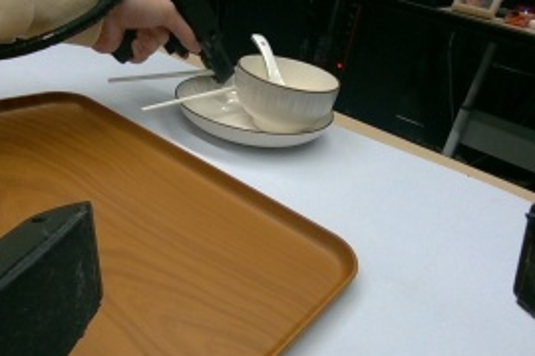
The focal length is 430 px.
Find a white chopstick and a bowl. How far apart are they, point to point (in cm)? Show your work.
White chopstick: at (148, 106), depth ~ 51.2 cm
Bowl: at (289, 106), depth ~ 43.5 cm
Offset in the image plane ~ 16.4 cm
Depth offset = 51.2 - 43.5 = 7.7 cm
Total distance = sqrt(offset in the image plane**2 + depth offset**2) = sqrt(16.4**2 + 7.7**2) = 18.1 cm
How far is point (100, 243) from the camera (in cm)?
28.6
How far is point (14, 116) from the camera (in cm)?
42.5
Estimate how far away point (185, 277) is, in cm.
27.5
